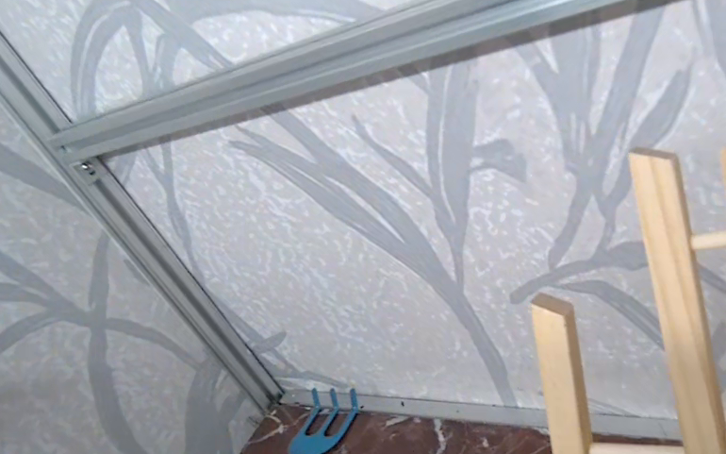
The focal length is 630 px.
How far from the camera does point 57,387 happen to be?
0.77m

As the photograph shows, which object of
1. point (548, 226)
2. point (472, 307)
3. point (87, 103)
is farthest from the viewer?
point (87, 103)

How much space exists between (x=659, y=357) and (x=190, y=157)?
1.636ft

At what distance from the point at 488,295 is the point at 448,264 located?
0.05 m

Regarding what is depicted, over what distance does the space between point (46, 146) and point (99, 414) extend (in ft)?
0.94

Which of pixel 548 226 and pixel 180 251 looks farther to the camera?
pixel 180 251

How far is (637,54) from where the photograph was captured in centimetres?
38.6

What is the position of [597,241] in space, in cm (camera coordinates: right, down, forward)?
(19.2, 1.1, 48.9)

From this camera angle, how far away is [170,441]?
0.85m

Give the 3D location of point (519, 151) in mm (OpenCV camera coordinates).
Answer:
(123, -54, 480)

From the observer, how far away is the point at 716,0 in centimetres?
34.1

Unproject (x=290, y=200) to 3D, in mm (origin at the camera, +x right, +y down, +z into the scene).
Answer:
(-65, -24, 662)

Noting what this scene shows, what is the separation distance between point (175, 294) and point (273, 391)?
0.18m

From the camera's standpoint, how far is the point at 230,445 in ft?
2.97

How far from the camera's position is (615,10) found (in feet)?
1.24

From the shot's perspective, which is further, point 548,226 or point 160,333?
point 160,333

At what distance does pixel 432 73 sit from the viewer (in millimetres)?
480

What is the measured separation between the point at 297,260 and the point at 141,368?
256mm

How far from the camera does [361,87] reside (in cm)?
52.5

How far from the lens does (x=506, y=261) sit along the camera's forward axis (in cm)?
55.6

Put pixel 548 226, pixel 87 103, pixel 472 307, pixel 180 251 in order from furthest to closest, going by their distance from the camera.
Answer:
1. pixel 180 251
2. pixel 87 103
3. pixel 472 307
4. pixel 548 226

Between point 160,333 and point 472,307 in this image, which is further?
point 160,333

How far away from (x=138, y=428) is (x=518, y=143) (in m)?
0.59
